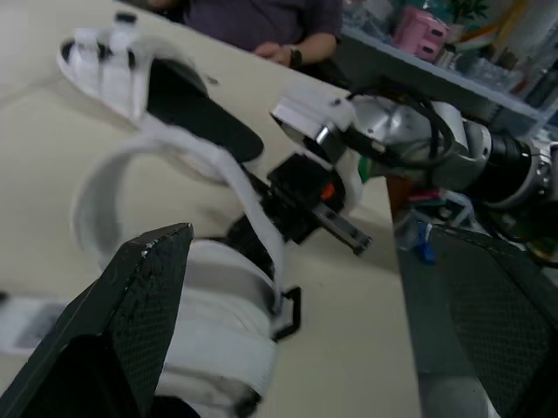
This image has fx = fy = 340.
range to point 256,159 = 33cm.
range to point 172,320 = 9cm.
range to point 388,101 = 26cm.
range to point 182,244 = 10cm.
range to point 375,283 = 29cm.
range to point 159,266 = 8cm.
